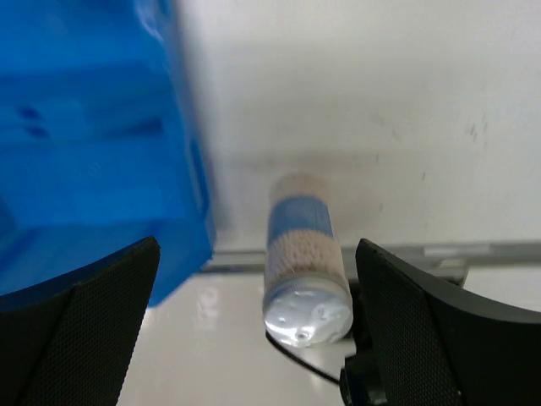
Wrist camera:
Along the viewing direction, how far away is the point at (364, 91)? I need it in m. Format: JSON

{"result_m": 0.279}

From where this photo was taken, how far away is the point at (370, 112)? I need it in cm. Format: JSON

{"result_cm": 28.9}

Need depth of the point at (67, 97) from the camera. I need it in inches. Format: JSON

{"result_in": 7.1}

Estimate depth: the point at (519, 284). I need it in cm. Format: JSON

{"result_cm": 38.9}

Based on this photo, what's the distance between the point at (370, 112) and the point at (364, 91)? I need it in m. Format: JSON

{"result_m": 0.020}

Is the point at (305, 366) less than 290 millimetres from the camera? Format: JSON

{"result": false}

